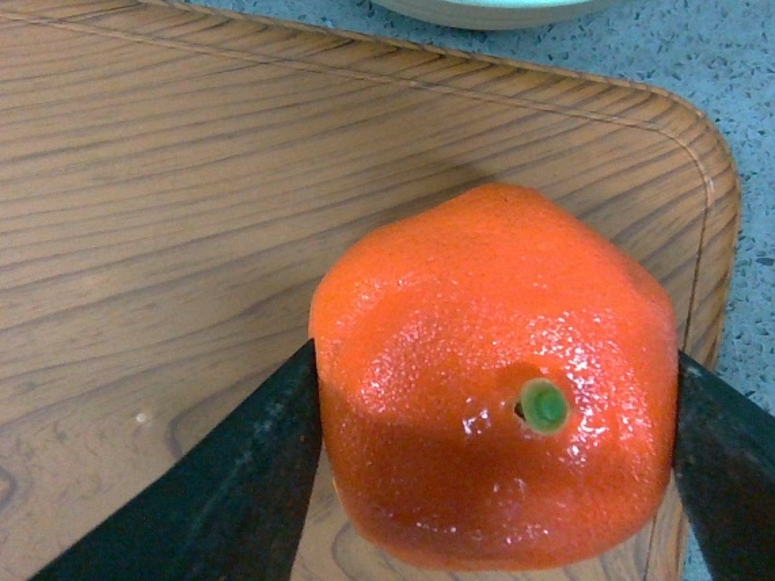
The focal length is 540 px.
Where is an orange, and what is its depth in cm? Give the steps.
Location: (478, 296)
Edges: (322, 402), (676, 355)
Apparent size = √((676 - 322)² + (402 - 355)²) = 357 px
Physical size ≈ 5.9 cm
Depth = focal length · physical size / apparent size = 540 · 5.9 / 357 = 8.9 cm
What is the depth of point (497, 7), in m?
0.10
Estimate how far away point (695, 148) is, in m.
0.14
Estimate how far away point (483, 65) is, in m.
0.14
